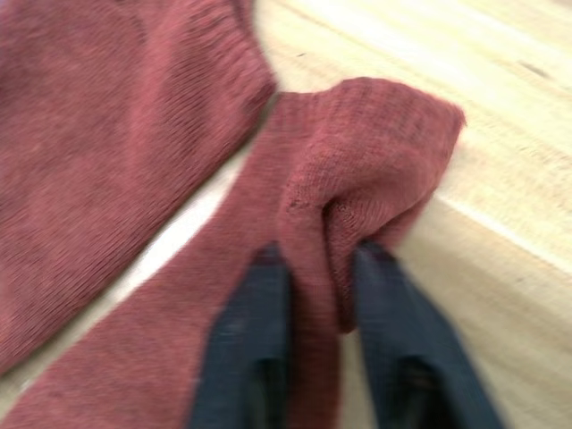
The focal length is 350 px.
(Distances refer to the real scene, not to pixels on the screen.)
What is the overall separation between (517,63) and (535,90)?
1.3cm

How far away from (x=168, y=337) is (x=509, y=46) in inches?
6.25

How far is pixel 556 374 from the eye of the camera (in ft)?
0.333

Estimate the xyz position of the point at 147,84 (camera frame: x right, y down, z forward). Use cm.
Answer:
(-4.4, -4.1, 11.1)

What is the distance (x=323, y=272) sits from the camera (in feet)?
0.284

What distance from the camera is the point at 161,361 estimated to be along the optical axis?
83 mm

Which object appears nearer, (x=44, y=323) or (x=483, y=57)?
(x=44, y=323)

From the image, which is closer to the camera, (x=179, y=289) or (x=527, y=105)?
(x=179, y=289)

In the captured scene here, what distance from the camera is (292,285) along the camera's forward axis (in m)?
0.087

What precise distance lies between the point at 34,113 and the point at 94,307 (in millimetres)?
64

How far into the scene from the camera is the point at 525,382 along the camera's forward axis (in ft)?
0.333

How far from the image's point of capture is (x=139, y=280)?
98 millimetres

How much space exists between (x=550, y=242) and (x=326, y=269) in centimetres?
8.0

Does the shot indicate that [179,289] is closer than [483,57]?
Yes

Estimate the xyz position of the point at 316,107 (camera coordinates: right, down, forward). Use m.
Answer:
(0.009, -0.031, 0.104)

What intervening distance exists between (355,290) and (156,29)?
0.330 ft

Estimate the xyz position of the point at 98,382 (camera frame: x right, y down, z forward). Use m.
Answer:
(-0.046, 0.042, 0.084)

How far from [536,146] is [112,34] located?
6.00 inches

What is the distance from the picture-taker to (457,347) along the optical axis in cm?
6.6

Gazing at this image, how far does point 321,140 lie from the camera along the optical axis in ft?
0.310

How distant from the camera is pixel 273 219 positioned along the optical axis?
98mm
